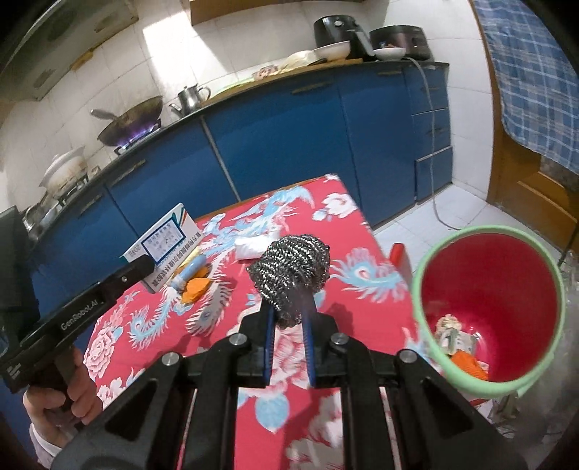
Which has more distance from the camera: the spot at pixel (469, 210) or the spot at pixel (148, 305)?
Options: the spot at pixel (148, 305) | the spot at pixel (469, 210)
the spot at pixel (469, 210)
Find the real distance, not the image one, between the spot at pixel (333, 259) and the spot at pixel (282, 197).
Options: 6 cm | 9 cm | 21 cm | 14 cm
21 cm
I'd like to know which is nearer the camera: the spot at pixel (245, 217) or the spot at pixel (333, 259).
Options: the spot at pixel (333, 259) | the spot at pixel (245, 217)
the spot at pixel (333, 259)
